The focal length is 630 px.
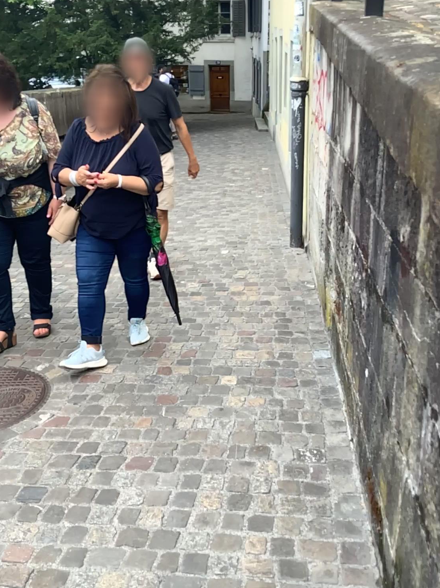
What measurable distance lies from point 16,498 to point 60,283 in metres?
2.28

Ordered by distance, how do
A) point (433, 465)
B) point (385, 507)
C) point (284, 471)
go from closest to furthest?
1. point (433, 465)
2. point (385, 507)
3. point (284, 471)

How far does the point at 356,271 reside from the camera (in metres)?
2.57

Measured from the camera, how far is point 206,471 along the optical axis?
7.81 feet

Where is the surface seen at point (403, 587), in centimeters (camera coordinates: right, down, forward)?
(46, 73, 155)

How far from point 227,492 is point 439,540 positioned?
1109mm

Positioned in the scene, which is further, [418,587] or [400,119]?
[418,587]

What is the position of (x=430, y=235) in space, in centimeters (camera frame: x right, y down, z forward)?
(43, -12, 127)

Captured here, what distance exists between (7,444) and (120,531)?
798 millimetres

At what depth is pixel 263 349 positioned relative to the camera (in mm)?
3418

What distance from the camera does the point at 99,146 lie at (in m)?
3.06

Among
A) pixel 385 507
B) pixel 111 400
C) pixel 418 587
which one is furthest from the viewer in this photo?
pixel 111 400

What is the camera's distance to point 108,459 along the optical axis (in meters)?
2.49

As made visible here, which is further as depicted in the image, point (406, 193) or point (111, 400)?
point (111, 400)

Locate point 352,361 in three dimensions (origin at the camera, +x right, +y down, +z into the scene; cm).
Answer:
(57, 29, 267)

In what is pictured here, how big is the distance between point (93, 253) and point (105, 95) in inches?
30.5

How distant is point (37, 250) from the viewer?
353 centimetres

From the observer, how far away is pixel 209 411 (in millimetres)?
2810

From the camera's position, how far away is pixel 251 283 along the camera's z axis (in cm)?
447

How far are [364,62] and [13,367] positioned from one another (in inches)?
95.0

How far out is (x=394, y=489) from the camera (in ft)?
5.54

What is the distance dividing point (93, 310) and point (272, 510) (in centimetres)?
154

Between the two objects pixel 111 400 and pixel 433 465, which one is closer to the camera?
pixel 433 465
